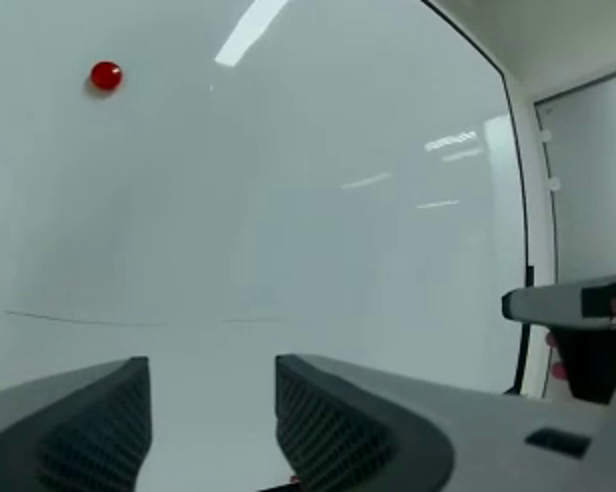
Input: How far is point (331, 53) from me, looking through this camera? (in m)
Output: ~0.396 m.
Input: Does the camera see point (411, 173) from a shorter distance than point (203, 417)? (Y/N)
Output: N.
Input: Is point (5, 229) nearer to the point the photo was taken from than point (423, 373)? (Y/N)
Output: Y.
Input: In the actual world, point (203, 417) is how far from point (325, 335)? (in m)
Output: ~0.166 m.
Input: Tell me the distance from the viewpoint to point (155, 201). (in m)
Output: ~0.251 m.
Input: What depth would a depth sensor at the camera report for point (325, 335)? (in m)
Output: ~0.366 m.
